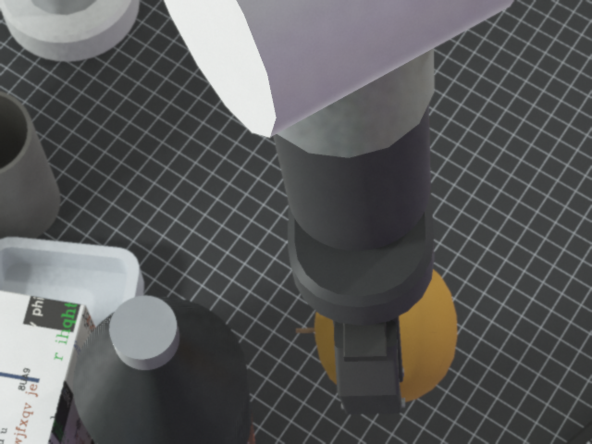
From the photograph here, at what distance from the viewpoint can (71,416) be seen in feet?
2.265

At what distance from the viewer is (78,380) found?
1.967 ft

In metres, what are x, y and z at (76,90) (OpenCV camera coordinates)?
(-0.173, -0.104, 0.944)

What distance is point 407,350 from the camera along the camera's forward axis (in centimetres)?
58.6

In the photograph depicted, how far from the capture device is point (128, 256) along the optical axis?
851 mm

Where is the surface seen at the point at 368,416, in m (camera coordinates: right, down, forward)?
(0.051, 0.136, 0.838)

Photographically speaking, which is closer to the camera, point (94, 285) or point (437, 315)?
point (437, 315)

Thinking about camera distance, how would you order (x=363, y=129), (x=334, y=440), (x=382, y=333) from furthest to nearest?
(x=334, y=440), (x=382, y=333), (x=363, y=129)

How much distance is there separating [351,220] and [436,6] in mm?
128

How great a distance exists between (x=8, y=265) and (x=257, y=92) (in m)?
0.567

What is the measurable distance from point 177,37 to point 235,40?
63.5cm

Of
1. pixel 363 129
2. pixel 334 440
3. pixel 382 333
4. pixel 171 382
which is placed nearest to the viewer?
pixel 363 129

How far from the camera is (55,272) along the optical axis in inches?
34.55

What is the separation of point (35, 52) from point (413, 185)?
564 millimetres

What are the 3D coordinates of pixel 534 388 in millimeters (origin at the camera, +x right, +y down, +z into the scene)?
(168, 118, 846)

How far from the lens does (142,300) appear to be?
1.775 feet

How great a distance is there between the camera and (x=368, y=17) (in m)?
0.338

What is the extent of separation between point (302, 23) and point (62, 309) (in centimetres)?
38.8

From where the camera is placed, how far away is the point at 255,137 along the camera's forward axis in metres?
0.928

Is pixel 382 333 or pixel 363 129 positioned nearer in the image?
pixel 363 129

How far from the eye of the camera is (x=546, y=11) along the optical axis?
97.7cm

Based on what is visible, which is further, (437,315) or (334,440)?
(334,440)

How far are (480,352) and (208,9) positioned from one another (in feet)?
1.810
